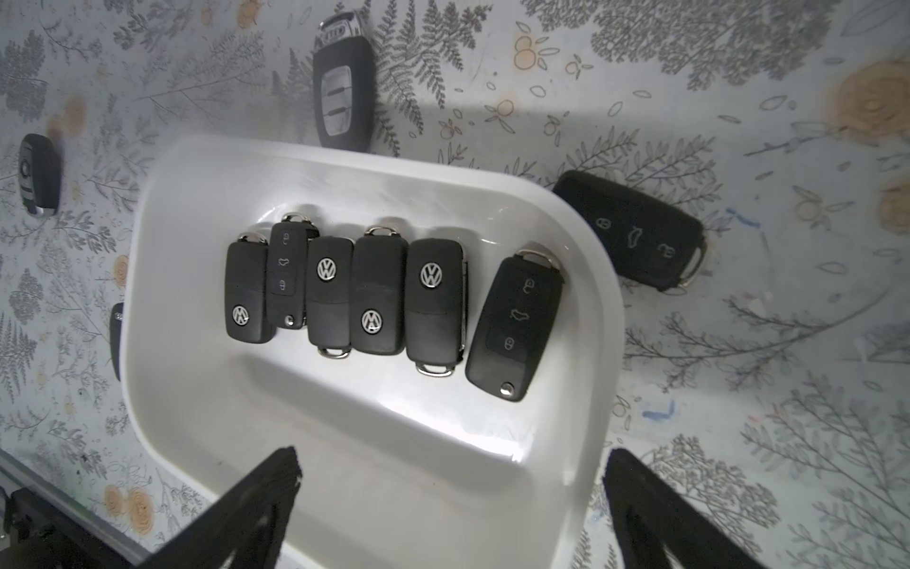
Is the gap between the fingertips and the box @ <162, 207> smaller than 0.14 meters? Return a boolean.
false
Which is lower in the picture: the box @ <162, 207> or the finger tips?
the finger tips
